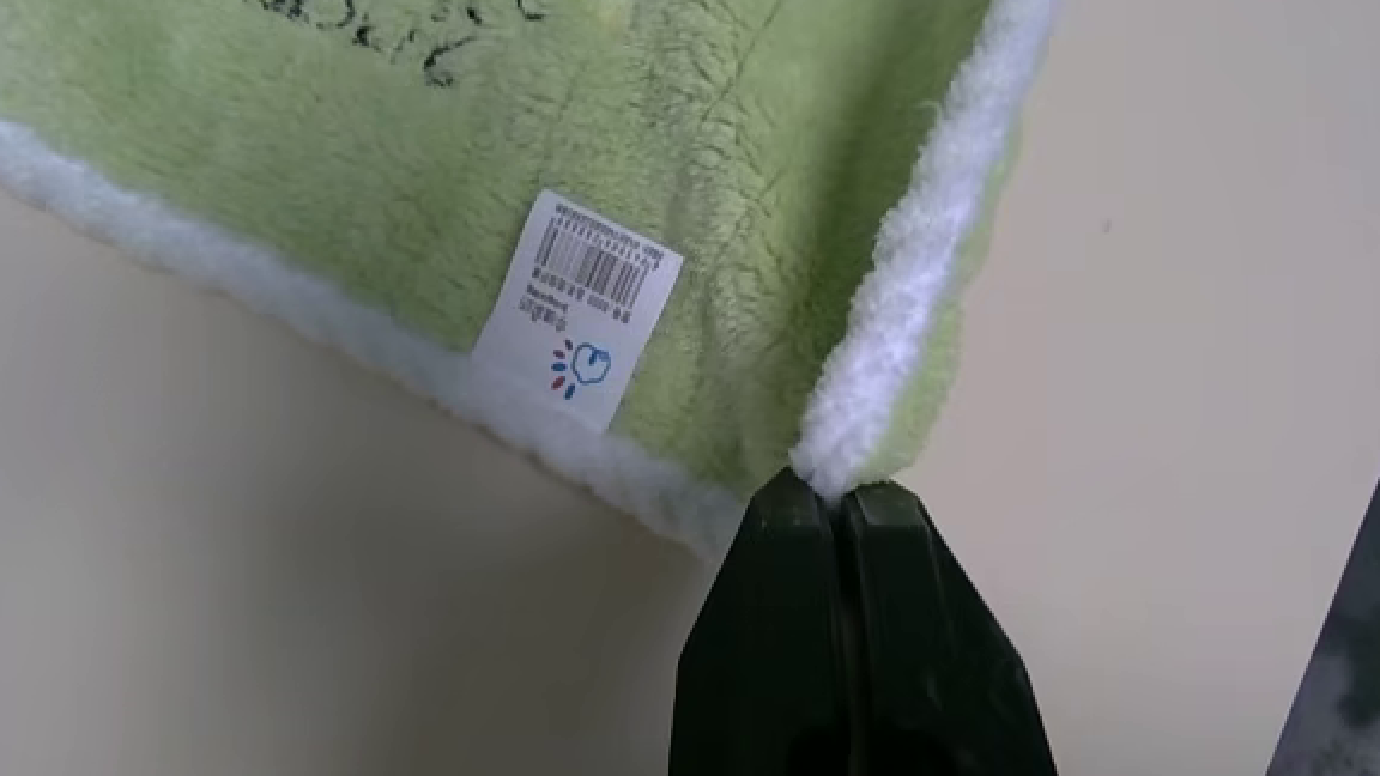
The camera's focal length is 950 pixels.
### Does the white tag measure less than 10 millimeters from side to side? (yes/no)
no

### How far off is the white tag from whoever took this picture in millimetres? A rough figure will do. Leave out the unit.
153

